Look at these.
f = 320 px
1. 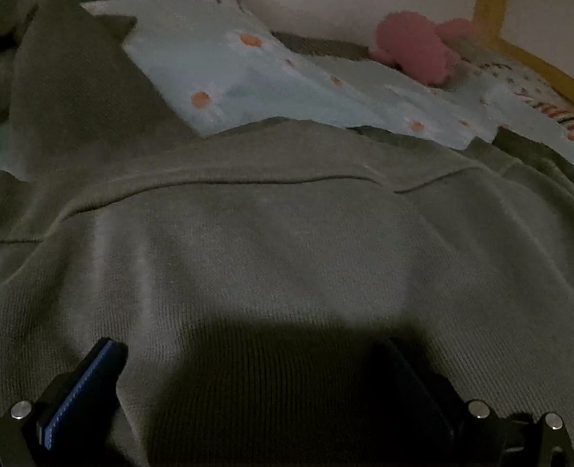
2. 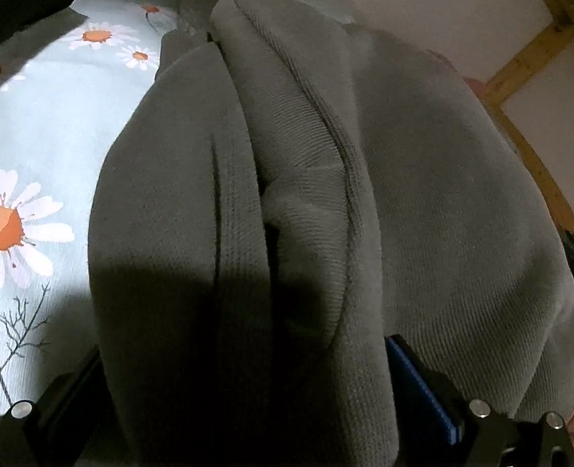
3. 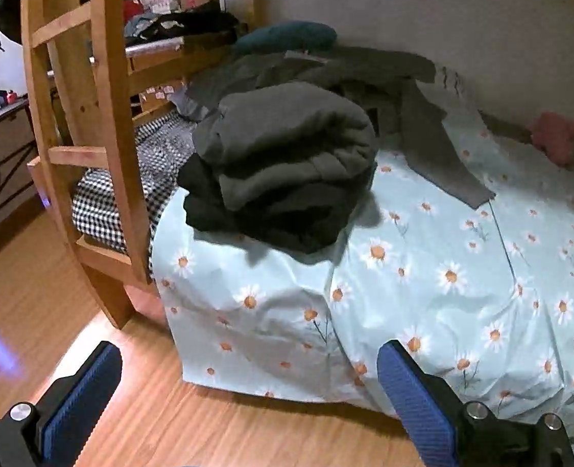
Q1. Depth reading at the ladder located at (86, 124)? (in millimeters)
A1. 642

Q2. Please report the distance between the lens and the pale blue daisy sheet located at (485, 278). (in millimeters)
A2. 453

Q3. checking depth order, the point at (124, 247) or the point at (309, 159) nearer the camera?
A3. point at (309, 159)

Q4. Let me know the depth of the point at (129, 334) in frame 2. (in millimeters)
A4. 72

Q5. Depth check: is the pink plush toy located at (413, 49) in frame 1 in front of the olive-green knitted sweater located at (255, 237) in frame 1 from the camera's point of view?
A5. Nope.

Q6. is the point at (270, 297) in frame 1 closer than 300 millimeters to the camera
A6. Yep.

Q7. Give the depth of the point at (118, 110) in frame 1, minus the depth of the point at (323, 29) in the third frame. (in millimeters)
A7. -810

